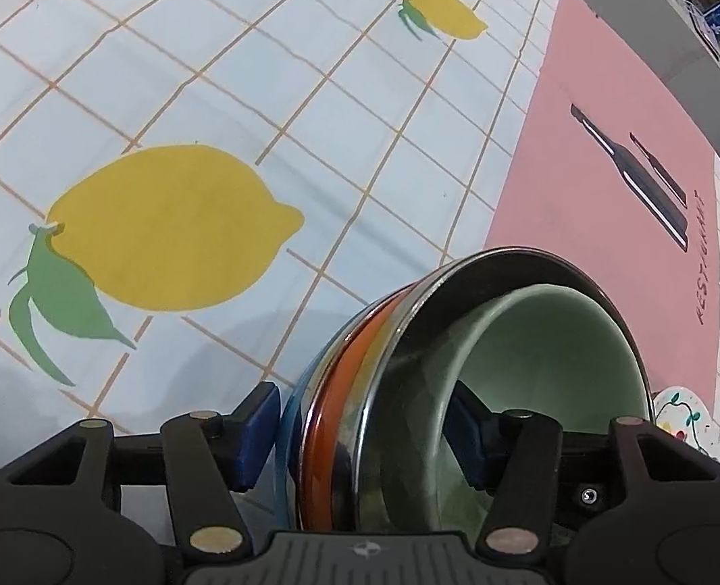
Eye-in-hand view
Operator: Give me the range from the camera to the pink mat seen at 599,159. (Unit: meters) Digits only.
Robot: 0.355
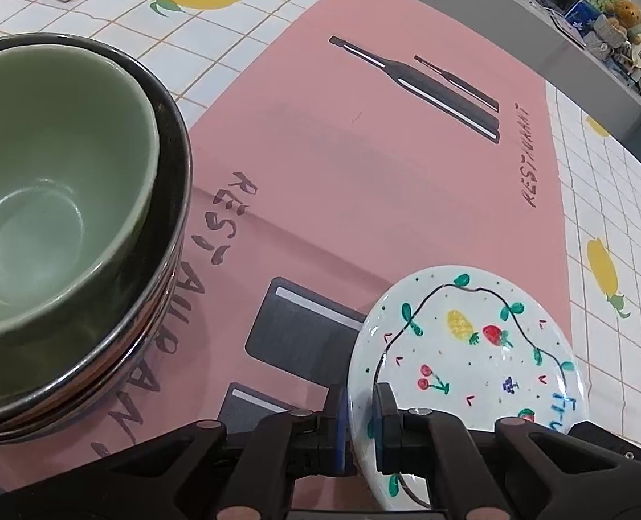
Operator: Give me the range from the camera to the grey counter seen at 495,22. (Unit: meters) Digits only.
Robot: 1.240
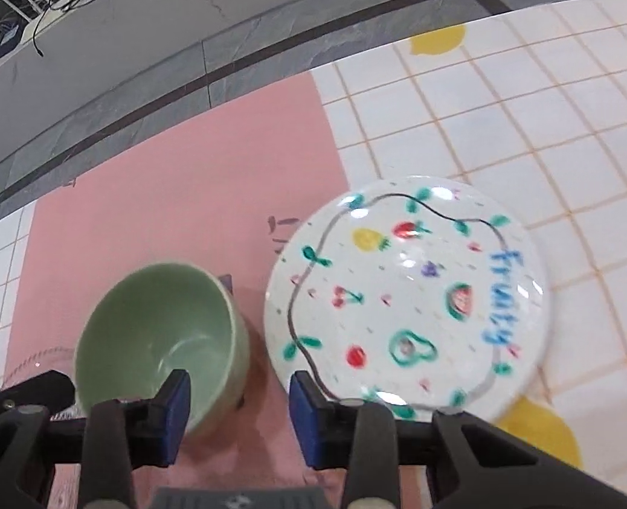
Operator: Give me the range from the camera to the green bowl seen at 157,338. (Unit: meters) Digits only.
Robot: 0.238
